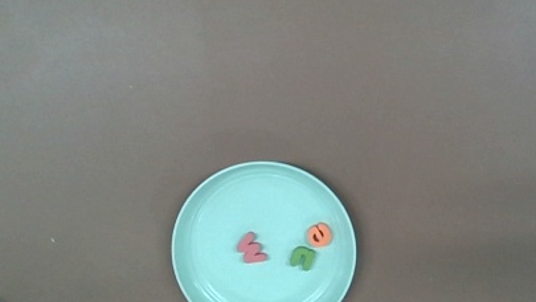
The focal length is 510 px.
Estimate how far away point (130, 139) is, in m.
0.563
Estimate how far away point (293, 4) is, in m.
0.536
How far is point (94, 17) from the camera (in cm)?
54.6
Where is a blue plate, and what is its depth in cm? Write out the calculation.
Pixel: (261, 300)
Endpoints: (172, 251), (355, 251)
Size in pixels = 355 - 172 = 183 px
Physical size ~ 19.7 cm
Depth = focal length * physical size / size in pixels = 510 * 19.7 / 183 = 54.9 cm
